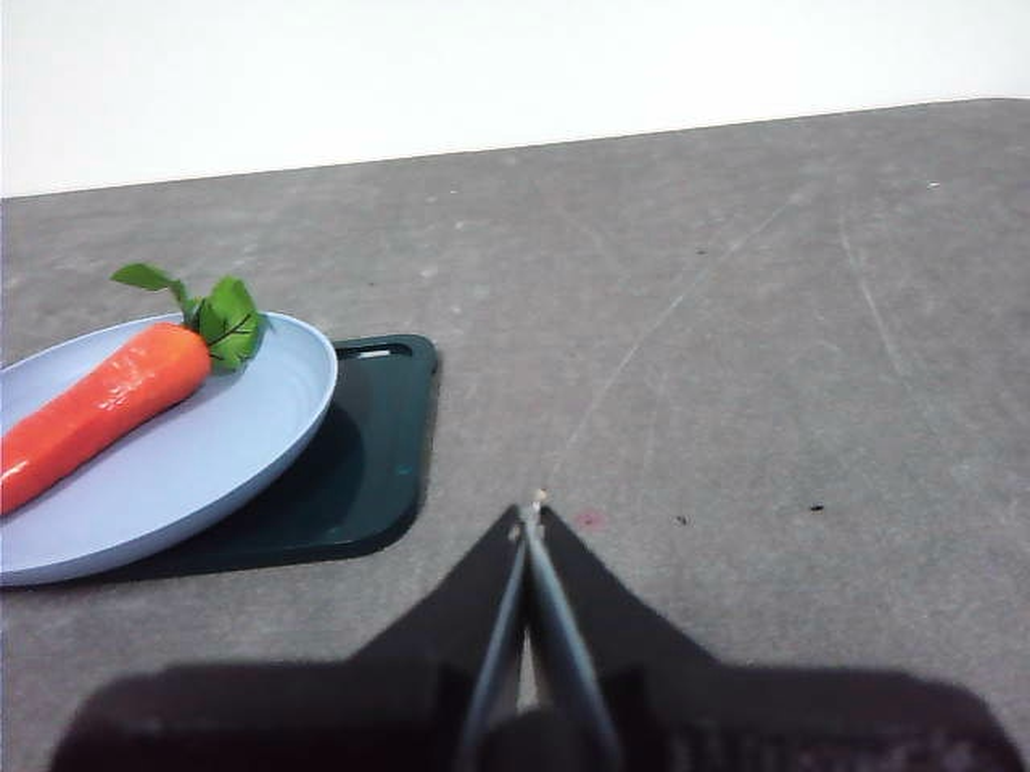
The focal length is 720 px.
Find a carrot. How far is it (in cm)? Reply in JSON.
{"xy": [163, 365], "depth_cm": 35.4}
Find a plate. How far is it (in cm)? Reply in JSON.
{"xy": [213, 451], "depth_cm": 34.2}
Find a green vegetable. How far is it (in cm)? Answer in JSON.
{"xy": [222, 317], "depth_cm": 39.6}
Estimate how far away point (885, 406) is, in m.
0.333
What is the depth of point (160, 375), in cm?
35.3
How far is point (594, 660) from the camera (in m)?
0.079
